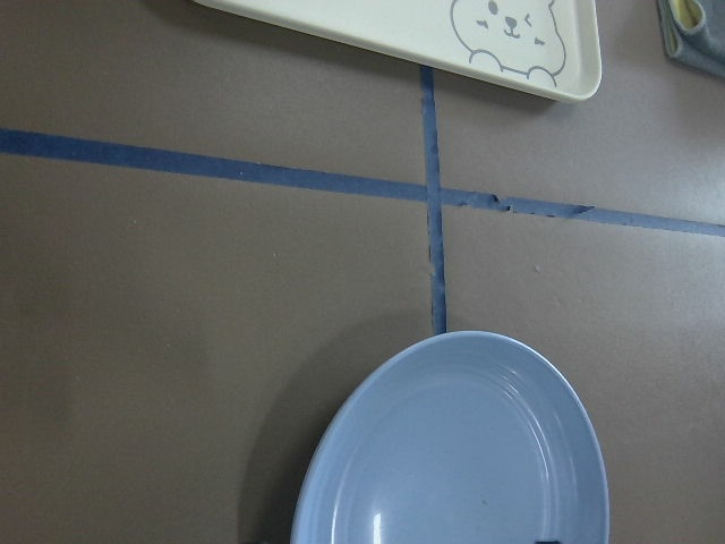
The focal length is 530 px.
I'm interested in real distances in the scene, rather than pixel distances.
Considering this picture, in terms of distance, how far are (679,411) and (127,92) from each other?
0.423m

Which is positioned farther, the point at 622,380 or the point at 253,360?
the point at 622,380

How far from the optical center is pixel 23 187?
208 mm

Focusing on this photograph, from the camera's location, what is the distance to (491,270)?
1.059 feet

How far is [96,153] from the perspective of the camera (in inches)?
8.75

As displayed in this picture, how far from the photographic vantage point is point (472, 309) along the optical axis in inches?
12.30

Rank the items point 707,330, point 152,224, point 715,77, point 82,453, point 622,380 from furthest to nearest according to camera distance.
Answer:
point 715,77
point 707,330
point 622,380
point 152,224
point 82,453

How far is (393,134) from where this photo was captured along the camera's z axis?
298 mm

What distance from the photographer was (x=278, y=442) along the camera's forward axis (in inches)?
9.69

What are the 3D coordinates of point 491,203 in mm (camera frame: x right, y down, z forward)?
(80, -45, 329)

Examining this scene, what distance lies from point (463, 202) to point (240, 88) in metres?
0.143

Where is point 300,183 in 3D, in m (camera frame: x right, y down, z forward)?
(-0.032, -0.047, 0.267)

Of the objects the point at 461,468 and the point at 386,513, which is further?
the point at 461,468

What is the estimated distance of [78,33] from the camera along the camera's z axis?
0.735 feet

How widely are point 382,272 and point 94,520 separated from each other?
0.171m

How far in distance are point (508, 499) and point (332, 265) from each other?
0.168 m

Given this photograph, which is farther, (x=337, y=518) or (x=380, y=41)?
(x=380, y=41)

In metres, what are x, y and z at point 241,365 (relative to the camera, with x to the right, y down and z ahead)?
(-0.056, 0.042, 0.242)

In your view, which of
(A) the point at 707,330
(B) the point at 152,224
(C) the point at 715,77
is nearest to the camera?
(B) the point at 152,224

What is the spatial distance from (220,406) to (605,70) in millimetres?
369

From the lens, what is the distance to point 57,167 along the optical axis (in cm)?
21.5

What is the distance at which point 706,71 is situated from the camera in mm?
477
